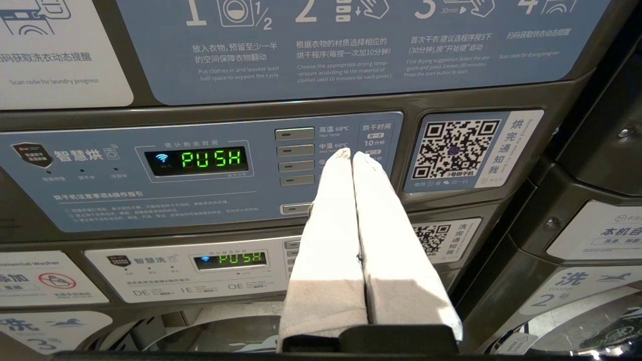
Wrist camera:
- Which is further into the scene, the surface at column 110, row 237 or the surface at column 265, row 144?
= surface at column 110, row 237
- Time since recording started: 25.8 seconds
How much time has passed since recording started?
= 25.8 seconds have passed since recording started.
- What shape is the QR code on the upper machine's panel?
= The QR code is square.
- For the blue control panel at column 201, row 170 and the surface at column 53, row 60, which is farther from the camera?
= blue control panel at column 201, row 170
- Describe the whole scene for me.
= The photo shows the fronts of laundry machines with blue and white panels covered in Chinese and English text. Two displays are lit in green, and there are buttons and QR codes beside them. A pair of pale gripper fingers reaches up from the bottom towards the upper machine's panel.
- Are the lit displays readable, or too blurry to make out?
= Readable, bright green letters
